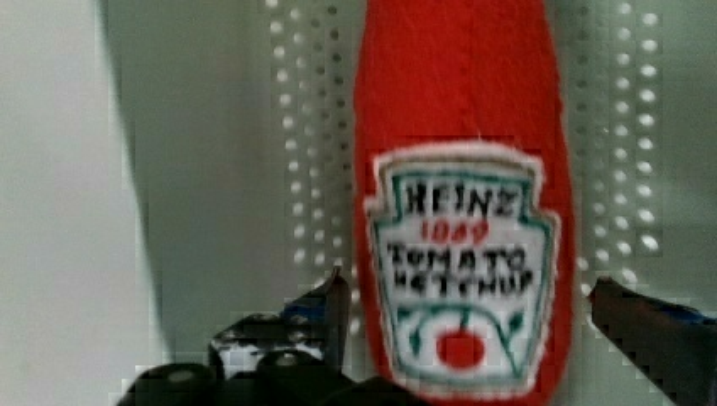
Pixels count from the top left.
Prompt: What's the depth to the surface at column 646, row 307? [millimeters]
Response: 142 mm.

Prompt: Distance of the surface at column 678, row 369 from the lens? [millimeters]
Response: 126 mm.

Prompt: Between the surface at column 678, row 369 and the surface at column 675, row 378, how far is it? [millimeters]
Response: 3 mm.

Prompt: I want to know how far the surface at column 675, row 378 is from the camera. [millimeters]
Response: 128 mm.

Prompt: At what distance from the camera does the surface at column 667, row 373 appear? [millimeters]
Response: 132 mm.

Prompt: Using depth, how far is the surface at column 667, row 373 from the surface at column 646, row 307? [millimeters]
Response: 18 mm.

